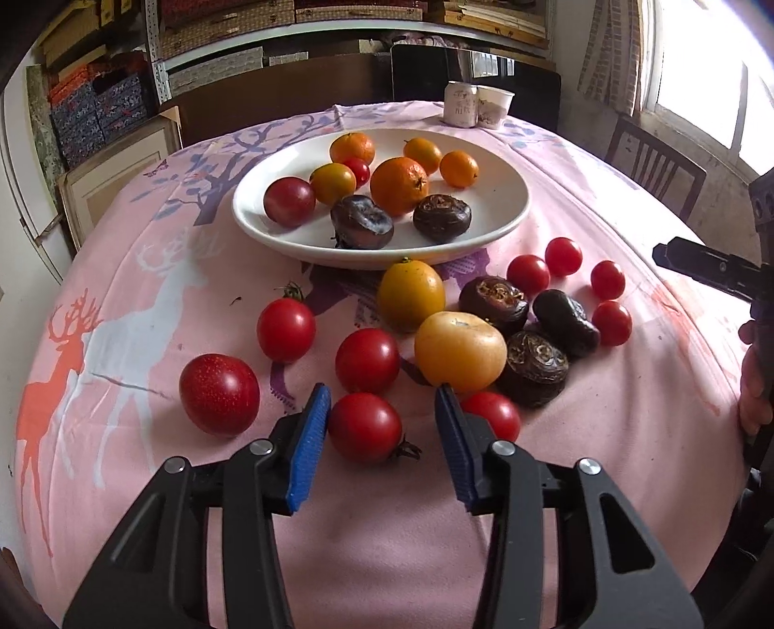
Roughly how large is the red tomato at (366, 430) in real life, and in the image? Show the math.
True span ~ 3.0 cm
Edge pixels: (335, 403), (393, 453)
Span in pixels = sqrt((393 - 335)**2 + (453 - 403)**2) = 77 px
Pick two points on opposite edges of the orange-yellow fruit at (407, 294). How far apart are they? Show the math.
True span ~ 3.6 cm
Edge pixels: (380, 314), (437, 273)
Span in pixels = sqrt((437 - 380)**2 + (314 - 273)**2) = 70 px
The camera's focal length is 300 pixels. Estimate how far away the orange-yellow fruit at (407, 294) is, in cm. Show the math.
Depth = focal length * true span / span in pixels = 300 * 3.6 / 70 = 15.4 cm
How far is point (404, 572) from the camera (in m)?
0.09
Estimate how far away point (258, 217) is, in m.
0.21
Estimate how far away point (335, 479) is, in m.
0.12
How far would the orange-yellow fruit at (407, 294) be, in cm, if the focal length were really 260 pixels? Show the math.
Depth = focal length * true span / span in pixels = 260 * 3.6 / 70 = 13.4 cm
